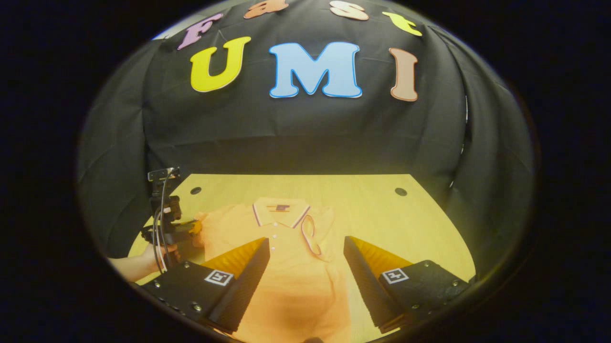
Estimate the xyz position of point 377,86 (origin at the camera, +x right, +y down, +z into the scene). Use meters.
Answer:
(0.279, -0.396, 0.452)

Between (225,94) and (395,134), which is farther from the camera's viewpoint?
(395,134)

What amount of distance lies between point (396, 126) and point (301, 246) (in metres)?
0.618

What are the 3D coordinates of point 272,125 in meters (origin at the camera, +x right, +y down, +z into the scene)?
(-0.131, -0.225, 0.560)

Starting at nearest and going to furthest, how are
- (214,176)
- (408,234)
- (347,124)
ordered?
(408,234) < (347,124) < (214,176)

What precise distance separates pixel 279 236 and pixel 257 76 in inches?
24.88

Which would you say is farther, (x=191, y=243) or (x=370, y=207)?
(x=370, y=207)

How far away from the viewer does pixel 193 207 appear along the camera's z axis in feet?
1.375

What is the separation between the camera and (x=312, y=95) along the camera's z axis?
1.628 feet

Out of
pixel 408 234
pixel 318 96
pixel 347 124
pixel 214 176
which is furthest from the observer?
pixel 214 176

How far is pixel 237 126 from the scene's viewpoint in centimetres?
56.0

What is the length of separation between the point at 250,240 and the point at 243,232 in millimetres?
37

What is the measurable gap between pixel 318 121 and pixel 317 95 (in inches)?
4.74

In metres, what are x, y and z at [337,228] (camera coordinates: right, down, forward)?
(0.083, 0.163, 0.380)

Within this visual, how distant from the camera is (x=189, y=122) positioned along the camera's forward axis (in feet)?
1.730

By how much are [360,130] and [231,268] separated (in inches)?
24.33

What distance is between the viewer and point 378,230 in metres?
0.365

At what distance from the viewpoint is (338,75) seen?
44.5 cm

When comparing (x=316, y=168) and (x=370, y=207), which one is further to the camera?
(x=316, y=168)

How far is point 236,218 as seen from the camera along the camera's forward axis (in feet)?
1.287

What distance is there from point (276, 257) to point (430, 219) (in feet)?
1.622

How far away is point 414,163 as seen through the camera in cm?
61.9

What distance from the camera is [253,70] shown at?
0.436 metres
